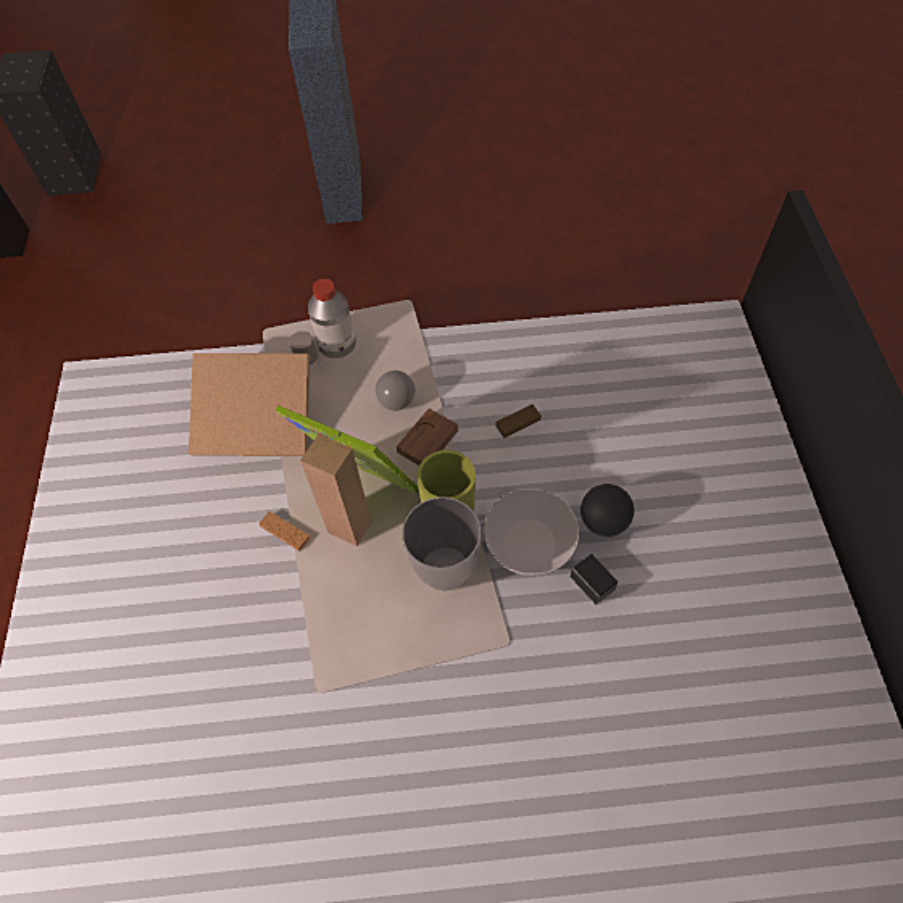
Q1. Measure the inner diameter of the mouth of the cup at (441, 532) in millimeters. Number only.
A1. 86

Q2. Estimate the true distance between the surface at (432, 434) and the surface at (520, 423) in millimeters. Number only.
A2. 122

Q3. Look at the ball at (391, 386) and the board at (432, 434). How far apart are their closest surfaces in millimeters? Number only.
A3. 24

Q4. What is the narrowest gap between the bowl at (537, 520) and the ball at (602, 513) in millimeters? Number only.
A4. 12

